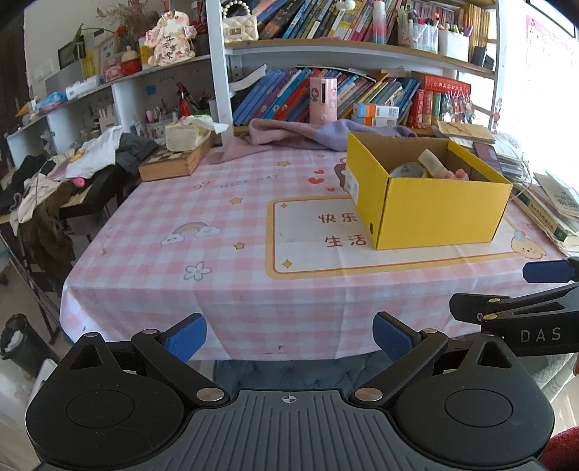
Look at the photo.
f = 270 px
Between pixel <149, 132> and pixel <400, 144>, the lens is nearest to pixel <400, 144>.
The camera sees pixel <444, 63> at a depth of 63.7cm.
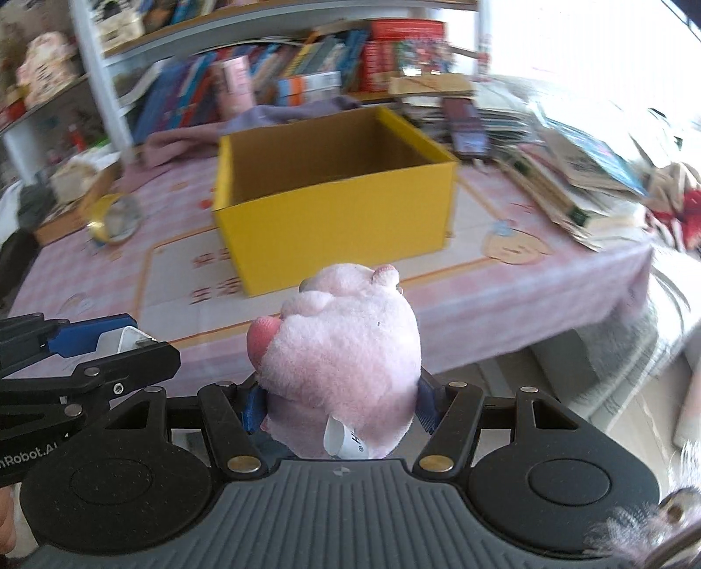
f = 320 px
Between pixel <195, 157> and pixel <331, 119>, the lens is nearest to pixel <331, 119>.
The camera sees pixel <140, 229> at a depth of 48.3cm.
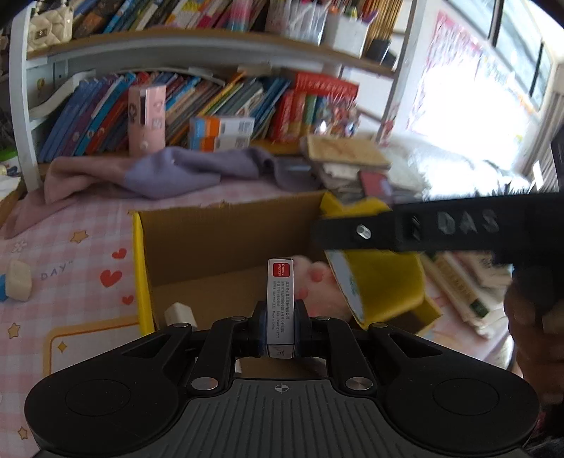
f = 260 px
Between pixel <78, 309> and pixel <357, 353>, the lens is nearest to pixel <357, 353>.
The camera sees pixel <159, 274> at a depth of 30.2cm.
